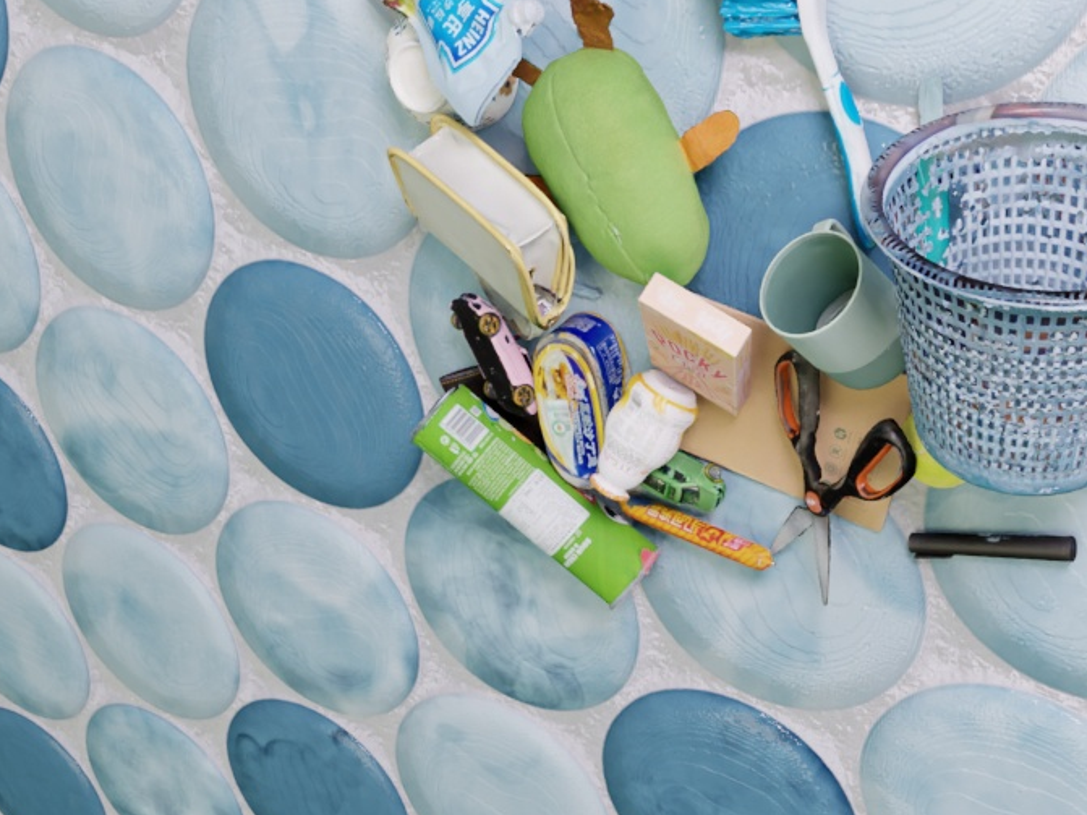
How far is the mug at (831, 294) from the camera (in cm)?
107.7
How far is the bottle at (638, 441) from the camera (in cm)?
122.0
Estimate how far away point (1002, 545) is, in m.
1.147
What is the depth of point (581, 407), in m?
1.244
